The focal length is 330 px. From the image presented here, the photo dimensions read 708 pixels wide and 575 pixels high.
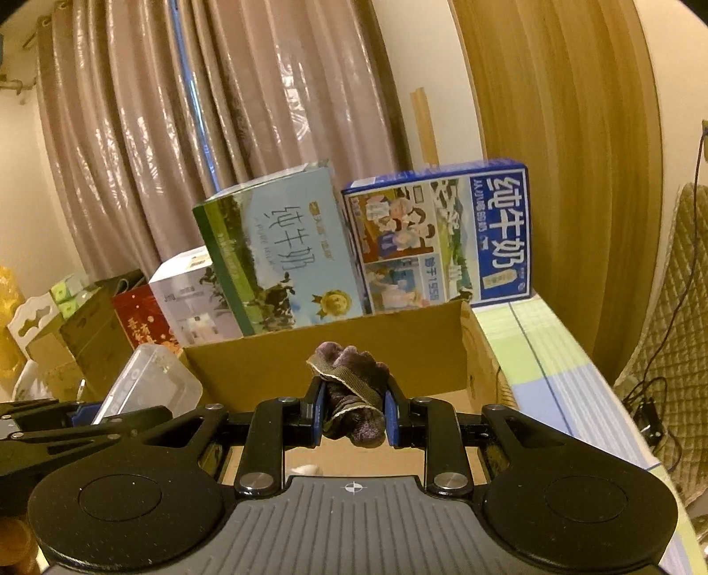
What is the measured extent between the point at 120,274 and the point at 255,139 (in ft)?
3.590

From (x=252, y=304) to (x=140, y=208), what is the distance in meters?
1.280

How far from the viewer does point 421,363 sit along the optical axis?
36.3 centimetres

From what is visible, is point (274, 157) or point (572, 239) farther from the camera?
point (274, 157)

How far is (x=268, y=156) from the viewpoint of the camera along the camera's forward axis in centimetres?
125.5

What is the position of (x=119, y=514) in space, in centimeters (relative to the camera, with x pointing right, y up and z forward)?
(-4.1, -3.6, 3.8)

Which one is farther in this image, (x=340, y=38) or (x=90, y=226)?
(x=90, y=226)

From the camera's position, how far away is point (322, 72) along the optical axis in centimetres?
111.4

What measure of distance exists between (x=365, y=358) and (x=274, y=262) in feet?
1.210

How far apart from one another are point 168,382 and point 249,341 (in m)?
0.157

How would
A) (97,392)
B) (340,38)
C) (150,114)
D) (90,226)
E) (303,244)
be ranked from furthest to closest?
(90,226) > (150,114) > (340,38) > (97,392) > (303,244)

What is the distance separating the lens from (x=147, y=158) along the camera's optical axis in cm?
120.5

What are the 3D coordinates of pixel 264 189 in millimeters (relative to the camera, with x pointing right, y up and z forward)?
(-118, 156, 414)

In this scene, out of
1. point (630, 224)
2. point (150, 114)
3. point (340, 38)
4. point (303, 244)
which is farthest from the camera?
point (150, 114)

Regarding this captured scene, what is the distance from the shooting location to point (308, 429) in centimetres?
9.3

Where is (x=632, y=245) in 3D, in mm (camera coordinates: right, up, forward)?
(662, 144, 567)

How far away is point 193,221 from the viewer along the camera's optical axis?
4.608 feet

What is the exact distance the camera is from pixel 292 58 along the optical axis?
103.1 cm

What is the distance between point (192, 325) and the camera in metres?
0.522

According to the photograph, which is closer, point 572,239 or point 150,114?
point 572,239

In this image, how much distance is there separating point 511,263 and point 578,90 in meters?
0.390

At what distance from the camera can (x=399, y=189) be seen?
1.484 feet

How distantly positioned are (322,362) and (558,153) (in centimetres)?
61.5
